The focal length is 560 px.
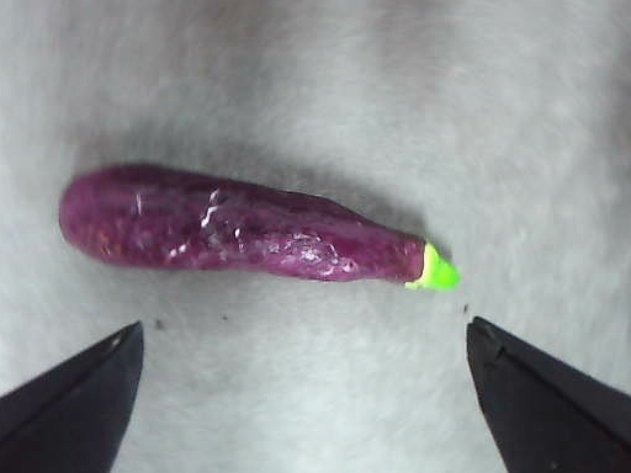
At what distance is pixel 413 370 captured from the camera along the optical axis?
281mm

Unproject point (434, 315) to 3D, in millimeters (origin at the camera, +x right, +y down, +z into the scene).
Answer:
(59, 39, 278)

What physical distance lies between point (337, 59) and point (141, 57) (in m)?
0.08

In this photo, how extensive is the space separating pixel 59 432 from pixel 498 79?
0.24 m

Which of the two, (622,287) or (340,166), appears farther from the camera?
(622,287)

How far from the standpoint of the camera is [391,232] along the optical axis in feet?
0.79

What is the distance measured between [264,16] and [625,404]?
0.20 m

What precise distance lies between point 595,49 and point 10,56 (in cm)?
26.0

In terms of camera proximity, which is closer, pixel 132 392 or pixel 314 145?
pixel 132 392

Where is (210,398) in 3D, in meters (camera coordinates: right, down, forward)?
(-0.049, 0.075, 0.260)

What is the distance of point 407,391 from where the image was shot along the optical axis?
0.926 feet

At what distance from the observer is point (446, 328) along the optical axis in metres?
0.28

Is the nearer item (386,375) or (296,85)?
(296,85)

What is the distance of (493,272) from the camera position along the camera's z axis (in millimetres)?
281

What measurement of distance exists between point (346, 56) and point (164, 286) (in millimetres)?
129

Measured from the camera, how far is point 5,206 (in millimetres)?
225

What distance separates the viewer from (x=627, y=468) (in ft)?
0.26

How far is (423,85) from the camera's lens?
25.5cm

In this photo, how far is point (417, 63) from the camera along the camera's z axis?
0.25 meters

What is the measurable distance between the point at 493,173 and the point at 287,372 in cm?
13.7

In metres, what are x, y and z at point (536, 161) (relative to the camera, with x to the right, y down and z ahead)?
(0.108, -0.036, 0.275)

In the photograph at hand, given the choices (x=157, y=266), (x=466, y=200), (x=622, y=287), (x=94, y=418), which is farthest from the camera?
(x=622, y=287)

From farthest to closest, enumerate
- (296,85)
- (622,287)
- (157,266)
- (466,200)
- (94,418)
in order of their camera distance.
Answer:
1. (622,287)
2. (466,200)
3. (296,85)
4. (157,266)
5. (94,418)
